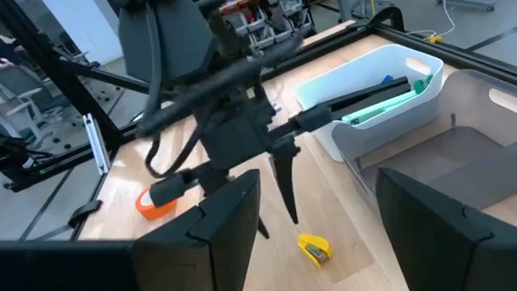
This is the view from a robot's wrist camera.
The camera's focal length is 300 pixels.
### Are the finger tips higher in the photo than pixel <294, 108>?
no

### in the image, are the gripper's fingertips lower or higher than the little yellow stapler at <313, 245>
higher

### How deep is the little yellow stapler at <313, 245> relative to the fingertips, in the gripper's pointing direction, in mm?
155

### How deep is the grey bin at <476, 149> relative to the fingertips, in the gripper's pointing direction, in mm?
232

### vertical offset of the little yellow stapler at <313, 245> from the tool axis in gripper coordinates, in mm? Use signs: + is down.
+171

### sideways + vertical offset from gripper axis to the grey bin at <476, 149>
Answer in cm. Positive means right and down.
+21.8, +9.4

